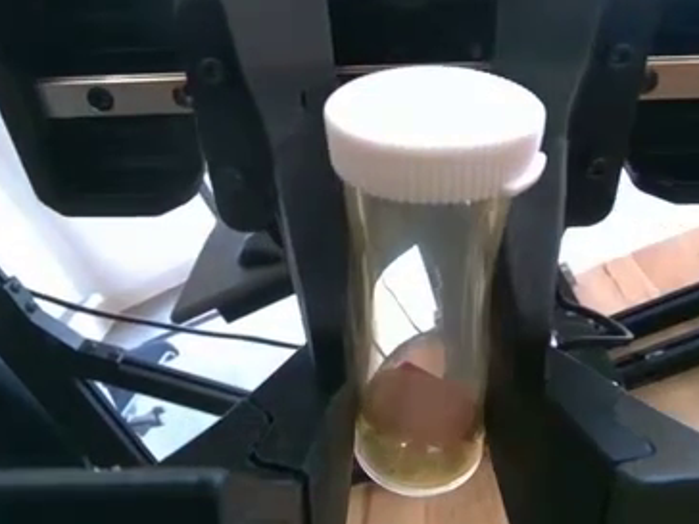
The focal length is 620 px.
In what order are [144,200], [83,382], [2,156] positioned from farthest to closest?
[2,156]
[83,382]
[144,200]

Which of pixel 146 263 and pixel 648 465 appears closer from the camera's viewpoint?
pixel 648 465

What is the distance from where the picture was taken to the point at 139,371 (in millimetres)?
511

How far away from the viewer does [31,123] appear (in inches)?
5.88

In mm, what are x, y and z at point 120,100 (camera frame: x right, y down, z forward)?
(-55, -39, 147)

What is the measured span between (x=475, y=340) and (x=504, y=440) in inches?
0.58

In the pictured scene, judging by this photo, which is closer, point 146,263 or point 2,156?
point 2,156

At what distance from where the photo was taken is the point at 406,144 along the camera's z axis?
0.221 feet

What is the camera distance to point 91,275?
358.5 centimetres

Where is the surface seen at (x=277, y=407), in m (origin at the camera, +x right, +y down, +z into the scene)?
(-0.008, 0.017, 0.072)

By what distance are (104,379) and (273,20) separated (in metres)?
0.447

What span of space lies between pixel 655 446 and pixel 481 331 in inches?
1.26

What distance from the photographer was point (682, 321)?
1.716 ft

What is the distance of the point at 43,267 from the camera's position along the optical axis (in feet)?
11.222

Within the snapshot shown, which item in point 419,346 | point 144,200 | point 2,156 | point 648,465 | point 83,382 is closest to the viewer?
point 648,465

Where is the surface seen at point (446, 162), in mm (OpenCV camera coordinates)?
(11, -11, 68)

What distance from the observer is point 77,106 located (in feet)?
0.489

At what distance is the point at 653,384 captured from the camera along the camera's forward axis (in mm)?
491

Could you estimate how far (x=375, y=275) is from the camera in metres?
0.081

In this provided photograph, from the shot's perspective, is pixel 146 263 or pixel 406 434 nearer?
pixel 406 434

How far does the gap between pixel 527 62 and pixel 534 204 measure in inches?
1.51
